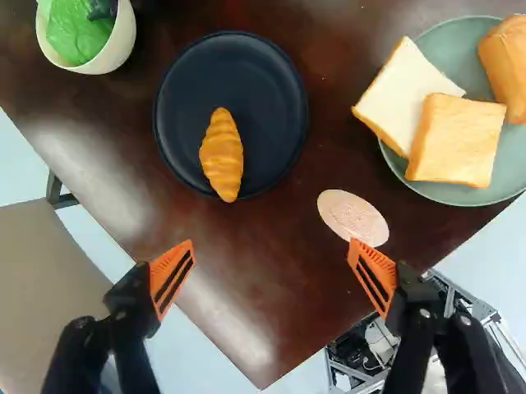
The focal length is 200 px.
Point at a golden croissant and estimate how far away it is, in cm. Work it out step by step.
Position in the image: (220, 157)
Edge pixels: (218, 108), (223, 199)
Apparent span = sqrt((223 - 218)^2 + (199 - 108)^2) = 91 px
Actual span: about 14.0 cm
Depth = focal length * actual span / apparent span = 200 * 14.0 / 91 = 30.8 cm
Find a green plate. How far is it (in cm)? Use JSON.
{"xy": [394, 168], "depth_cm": 28.6}
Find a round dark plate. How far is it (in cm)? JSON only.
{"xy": [271, 74], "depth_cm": 30.5}
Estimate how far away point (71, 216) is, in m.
1.25
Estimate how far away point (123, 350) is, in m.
0.09
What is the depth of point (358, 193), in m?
0.32
